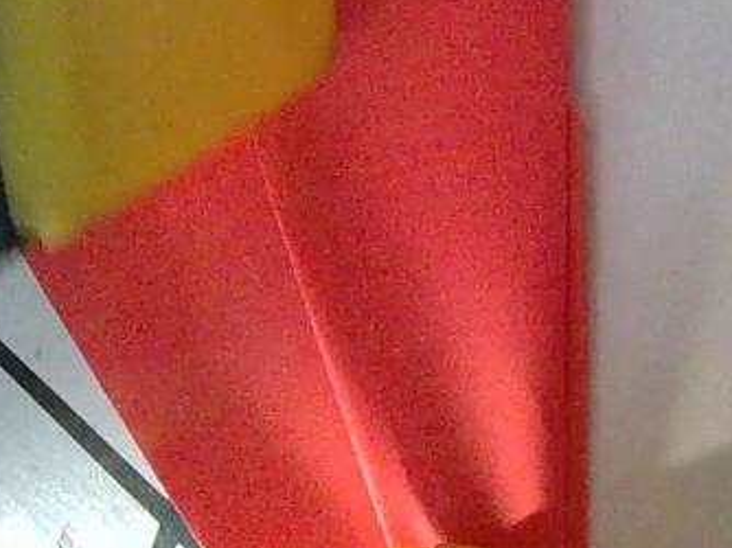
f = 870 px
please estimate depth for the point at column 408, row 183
Depth: 3.6 inches.
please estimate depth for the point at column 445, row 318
Depth: 3.5 inches.
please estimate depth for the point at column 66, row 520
Depth: 5.3 inches.
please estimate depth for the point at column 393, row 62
Depth: 3.6 inches.
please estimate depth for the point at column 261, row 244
Depth: 4.2 inches.
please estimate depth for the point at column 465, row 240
Depth: 3.4 inches.
